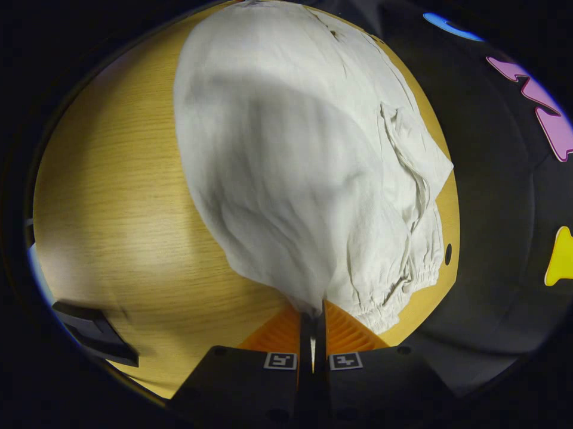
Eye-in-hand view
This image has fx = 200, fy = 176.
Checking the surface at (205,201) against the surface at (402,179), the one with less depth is the surface at (205,201).
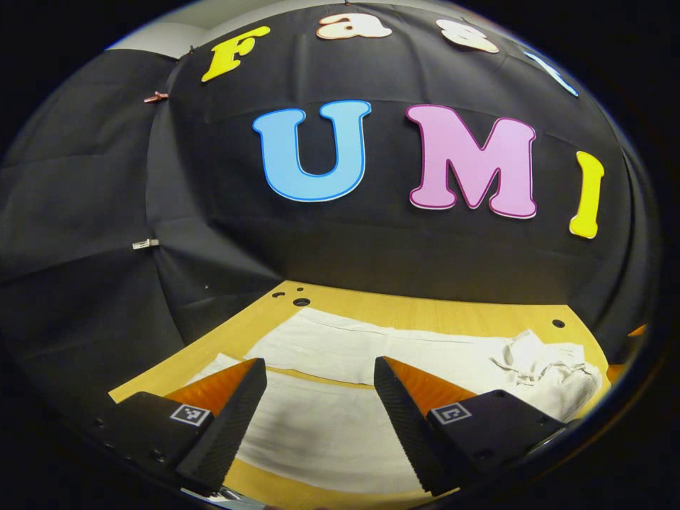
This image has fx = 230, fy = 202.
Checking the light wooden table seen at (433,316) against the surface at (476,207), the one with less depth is the surface at (476,207).
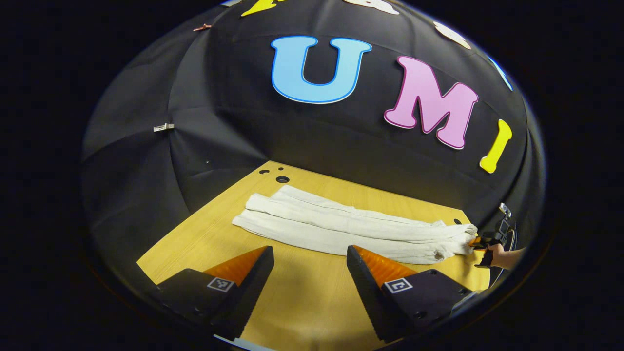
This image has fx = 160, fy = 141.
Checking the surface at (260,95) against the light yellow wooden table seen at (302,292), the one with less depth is the light yellow wooden table seen at (302,292).
